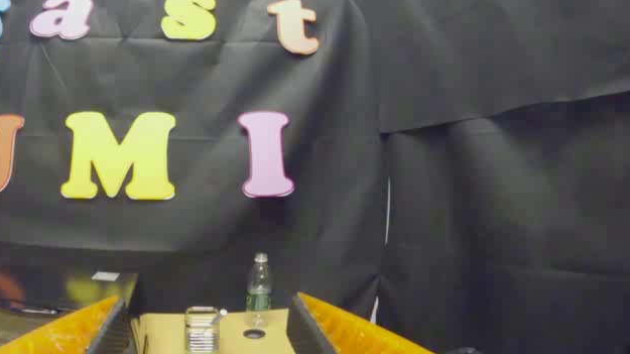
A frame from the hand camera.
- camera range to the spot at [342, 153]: 115 cm
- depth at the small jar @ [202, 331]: 58 cm
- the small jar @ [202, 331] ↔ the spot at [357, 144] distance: 86 cm
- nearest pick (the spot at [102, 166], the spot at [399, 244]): the spot at [102, 166]
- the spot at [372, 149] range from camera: 119 cm
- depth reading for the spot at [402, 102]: 111 cm
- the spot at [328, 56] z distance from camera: 118 cm
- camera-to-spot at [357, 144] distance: 117 cm
